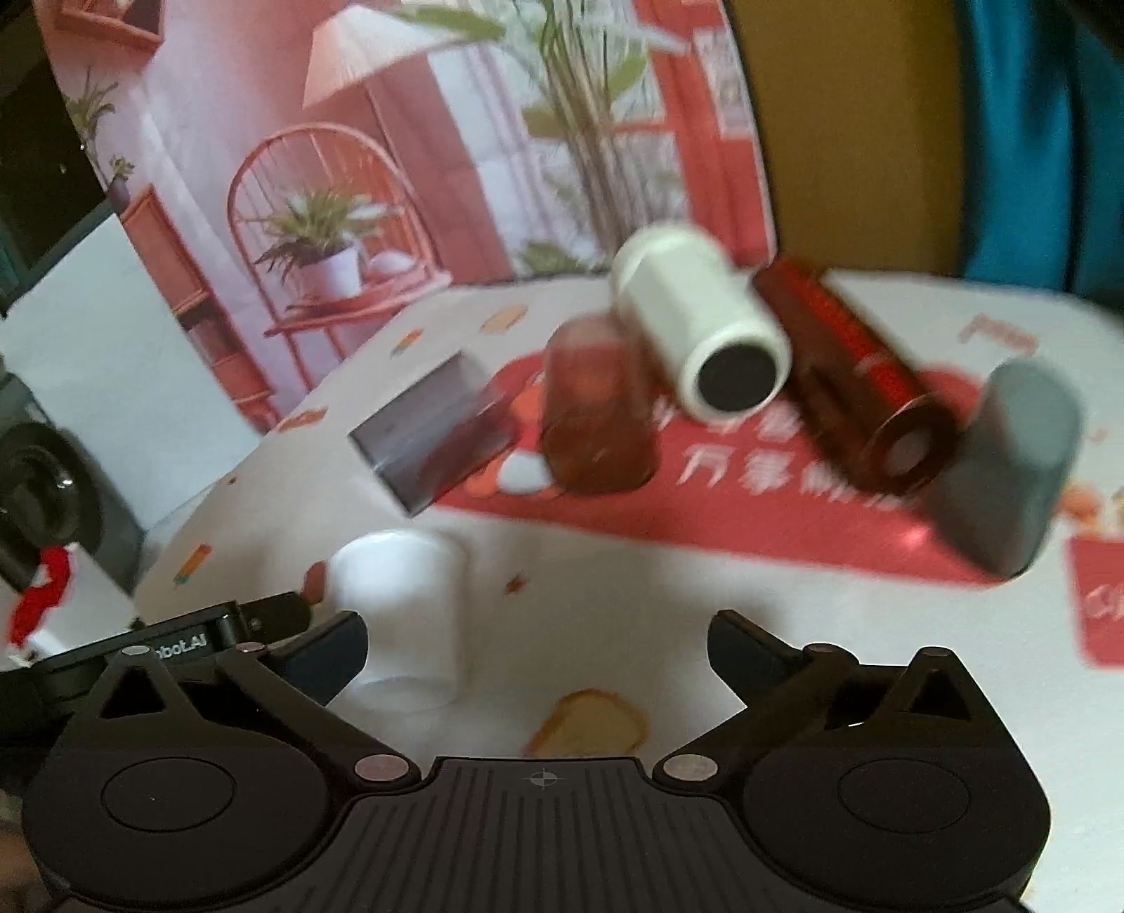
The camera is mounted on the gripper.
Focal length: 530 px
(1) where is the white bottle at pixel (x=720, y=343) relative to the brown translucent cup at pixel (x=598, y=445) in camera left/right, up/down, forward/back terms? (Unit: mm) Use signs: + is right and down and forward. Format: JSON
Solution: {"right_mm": 67, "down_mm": -56, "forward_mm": -7}
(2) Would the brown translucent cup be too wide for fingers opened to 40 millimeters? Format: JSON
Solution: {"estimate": true}
